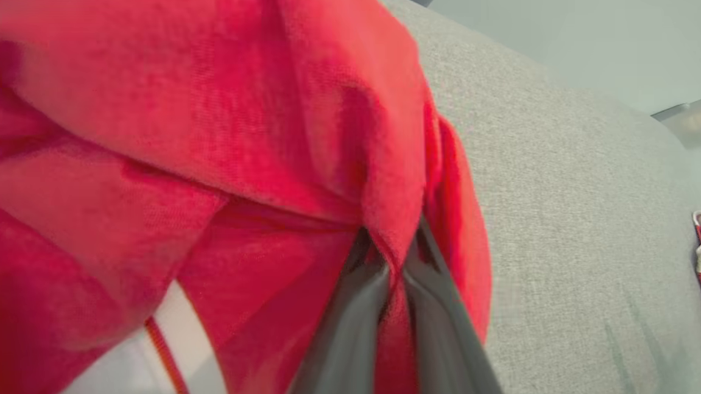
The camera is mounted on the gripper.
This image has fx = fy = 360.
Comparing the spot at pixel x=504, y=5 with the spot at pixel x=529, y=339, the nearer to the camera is the spot at pixel x=529, y=339.
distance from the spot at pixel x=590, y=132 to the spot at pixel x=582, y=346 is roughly 0.192 m
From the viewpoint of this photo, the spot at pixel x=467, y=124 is 0.213 m away.
